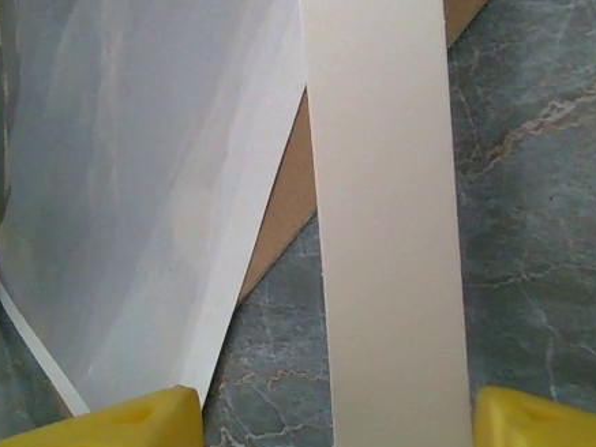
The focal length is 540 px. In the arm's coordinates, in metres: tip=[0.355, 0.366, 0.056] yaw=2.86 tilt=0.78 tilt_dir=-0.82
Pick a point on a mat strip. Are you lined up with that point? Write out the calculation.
Mat strip: at (378, 230)
Going straight down, the gripper lands at: (346, 407)
Offset right in the picture ≈ 0.004 m
Offset up in the picture ≈ 0.032 m
Picture right, in the arm's axes = (cos(yaw), sin(yaw)) = (cos(2.86), sin(2.86)) = (-0.961, 0.278)
Picture up, in the arm's axes = (-sin(yaw), cos(yaw)) = (-0.278, -0.961)
Move = offset right × picture right + offset up × picture up = 0.004 × (-0.961, 0.278) + 0.032 × (-0.278, -0.961) = (-0.013, -0.030) m
Goal = tip + move = (0.355, 0.366) + (-0.013, -0.030) = (0.342, 0.336) m
Length of the move = √((-0.013)² + (-0.030)²) = 0.033 m
Lined up (within 0.02 m)? 0.033 ≥ 0.02, so no
